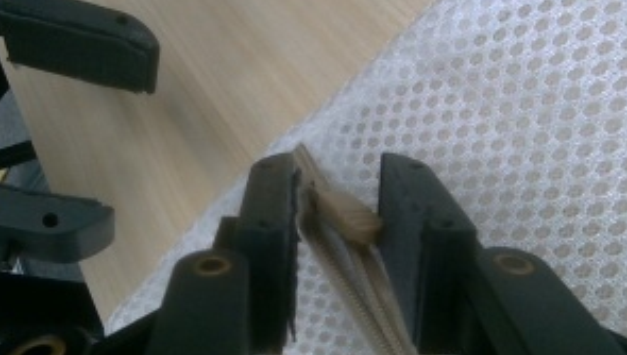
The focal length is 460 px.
**How far are the spot at pixel 390,90 and the spot at pixel 370,271 from each other? Use mm. Use a full sentence.**
distance from the spot at pixel 390,90 to the spot at pixel 370,271 is roughly 50 millimetres

**What is the distance between the camera and the spot at pixel 132,283? Use mm. Use a full sentence.**
In camera coordinates, the spot at pixel 132,283 has a depth of 152 millimetres.

**Quick one: depth of the beige zipper at 345,213? Use mm. Use a full sentence.**
The distance between the lens and the beige zipper at 345,213 is 94 millimetres.

**Which one is more in the foreground, the spot at pixel 390,90 or the spot at pixel 370,271? Use a full sentence.**
When the spot at pixel 390,90 and the spot at pixel 370,271 are compared by distance to the camera, the closer is the spot at pixel 370,271.

